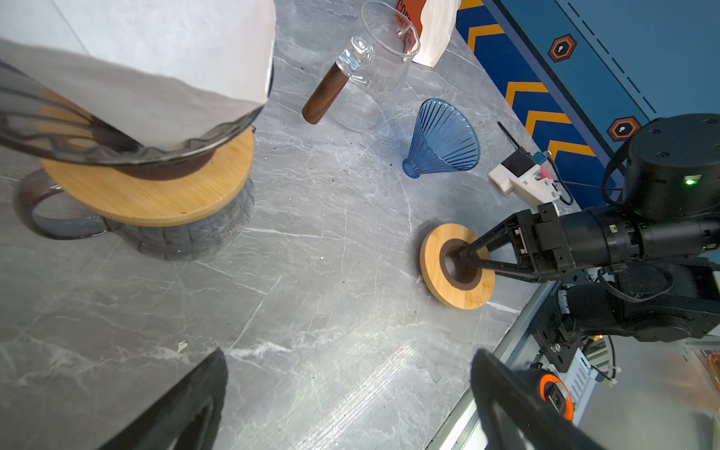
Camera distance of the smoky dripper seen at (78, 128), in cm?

The depth of the smoky dripper seen at (78, 128) is 8.5 centimetres.

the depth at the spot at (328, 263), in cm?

The spot at (328, 263) is at a depth of 27.1 centimetres.

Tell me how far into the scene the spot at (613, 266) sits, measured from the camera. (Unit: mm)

Looking through the camera, the spot at (613, 266) is about 249 millimetres away.

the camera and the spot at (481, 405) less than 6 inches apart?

Yes

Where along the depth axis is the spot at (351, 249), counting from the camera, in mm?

The spot at (351, 249) has a depth from the camera of 288 millimetres.

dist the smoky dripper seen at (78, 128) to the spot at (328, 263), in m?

The 3D distance between the smoky dripper seen at (78, 128) and the spot at (328, 263) comes to 0.211 metres.

